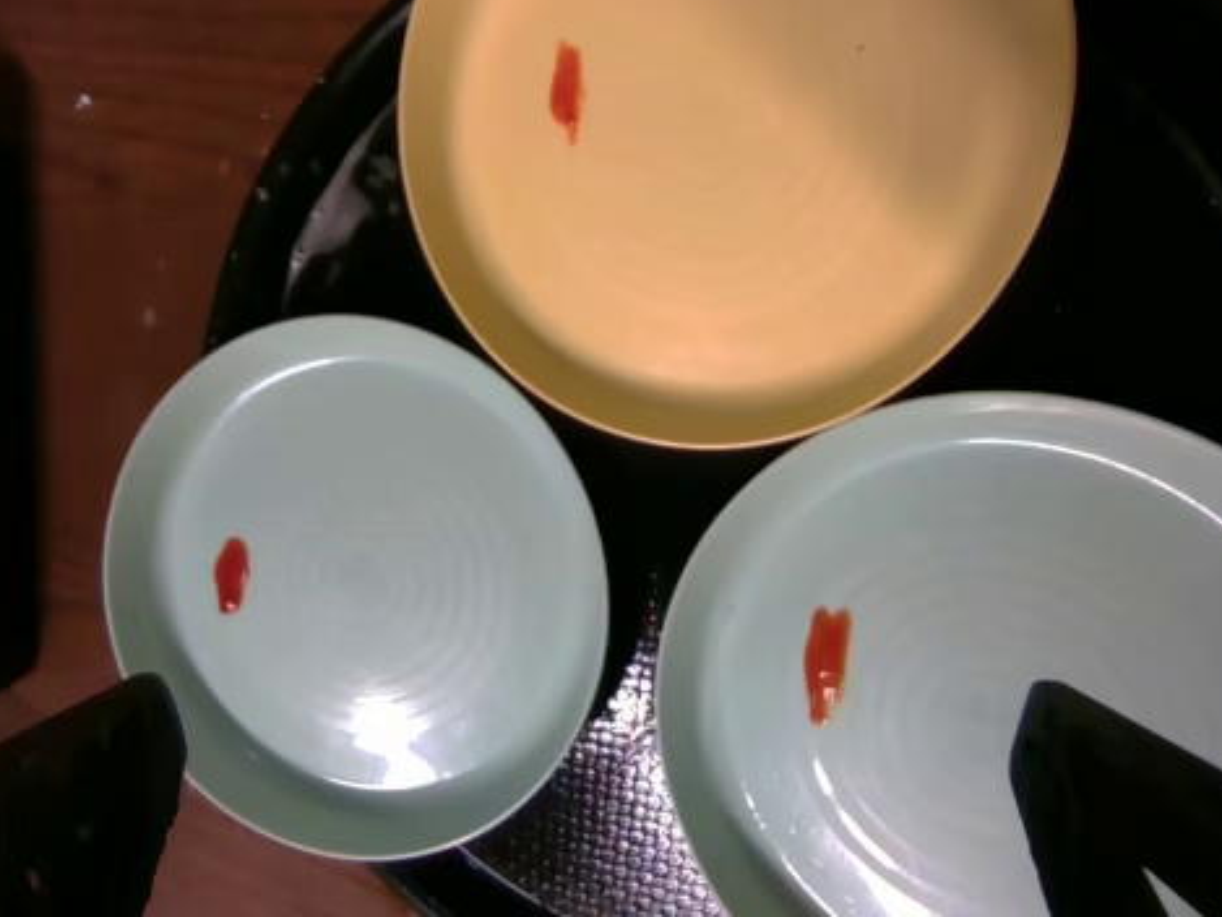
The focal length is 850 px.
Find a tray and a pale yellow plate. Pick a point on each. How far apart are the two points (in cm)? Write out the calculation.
Tray: at (1205, 303), depth ≈ 21.5 cm
Pale yellow plate: at (717, 264), depth ≈ 25.2 cm
Offset across the image ≈ 12.1 cm
Depth offset = 25.2 - 21.5 = 3.7 cm
Distance = √(offset across the image² + depth offset²) = √(12.1² + 3.7²) = 12.7 cm
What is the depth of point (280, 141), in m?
0.290
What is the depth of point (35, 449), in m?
0.378
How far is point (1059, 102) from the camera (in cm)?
19.9
